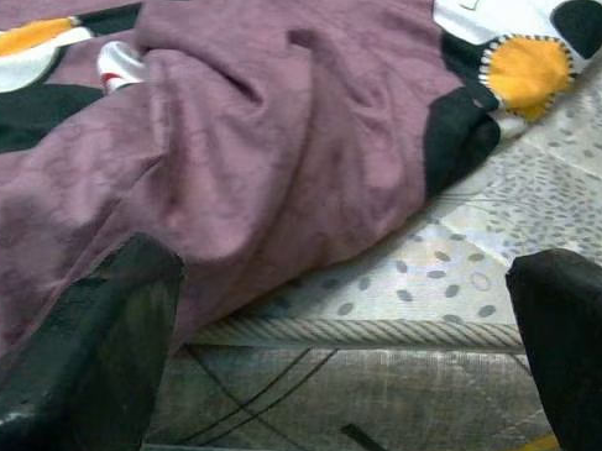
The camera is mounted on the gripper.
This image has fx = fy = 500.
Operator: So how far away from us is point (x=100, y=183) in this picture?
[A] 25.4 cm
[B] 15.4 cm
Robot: [B] 15.4 cm
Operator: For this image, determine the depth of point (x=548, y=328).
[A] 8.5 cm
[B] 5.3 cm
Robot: [A] 8.5 cm
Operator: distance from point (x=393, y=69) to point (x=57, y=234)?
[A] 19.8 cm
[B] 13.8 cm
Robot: [A] 19.8 cm
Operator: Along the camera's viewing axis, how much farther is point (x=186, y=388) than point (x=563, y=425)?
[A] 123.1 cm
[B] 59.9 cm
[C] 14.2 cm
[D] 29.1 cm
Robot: [C] 14.2 cm
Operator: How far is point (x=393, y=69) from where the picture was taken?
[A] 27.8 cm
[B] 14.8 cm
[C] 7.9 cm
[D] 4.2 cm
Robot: [A] 27.8 cm
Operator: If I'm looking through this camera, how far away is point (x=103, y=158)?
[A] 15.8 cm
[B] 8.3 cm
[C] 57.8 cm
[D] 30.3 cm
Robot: [A] 15.8 cm
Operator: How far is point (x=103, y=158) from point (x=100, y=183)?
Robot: 0.9 cm
